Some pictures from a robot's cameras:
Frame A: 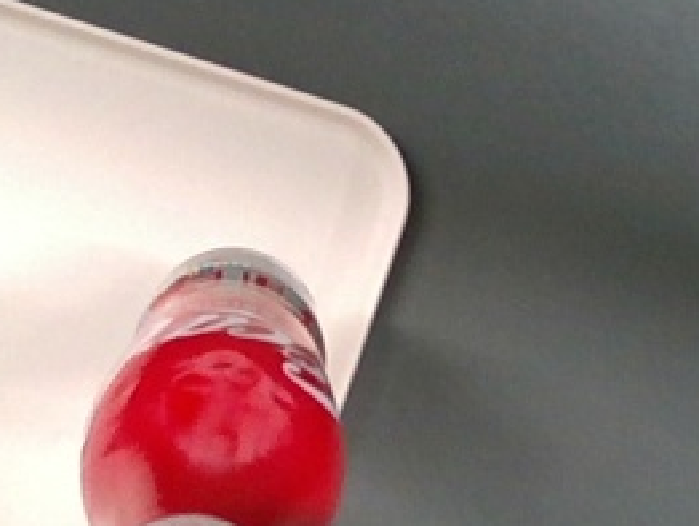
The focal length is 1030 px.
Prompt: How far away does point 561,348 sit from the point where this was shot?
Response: About 15.8 inches.

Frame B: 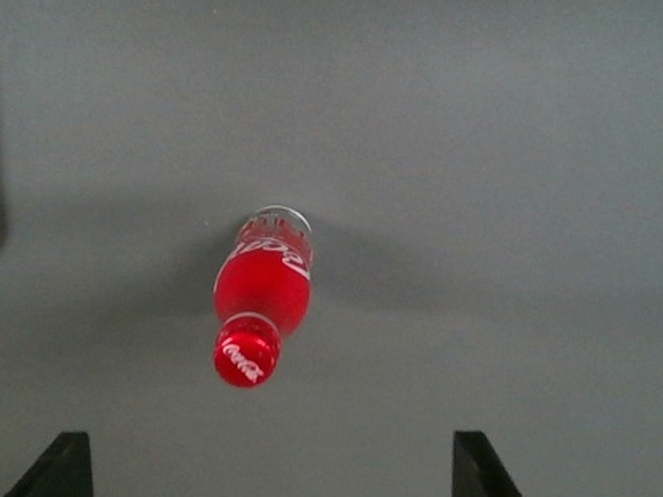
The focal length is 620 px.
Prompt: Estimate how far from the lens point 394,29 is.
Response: It's roughly 15.4 inches from the lens.

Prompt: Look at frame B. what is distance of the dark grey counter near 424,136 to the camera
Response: I'd estimate 16.3 inches.

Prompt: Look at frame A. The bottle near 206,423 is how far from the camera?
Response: I'd say 6.6 inches.

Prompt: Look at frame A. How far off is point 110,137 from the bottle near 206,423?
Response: That's roughly 9.7 inches.

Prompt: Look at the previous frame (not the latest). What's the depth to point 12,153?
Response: Roughly 15.3 inches from the viewpoint.

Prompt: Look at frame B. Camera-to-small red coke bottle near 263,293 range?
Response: Estimated at 11.7 inches.

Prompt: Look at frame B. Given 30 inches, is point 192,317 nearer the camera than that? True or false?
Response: True.

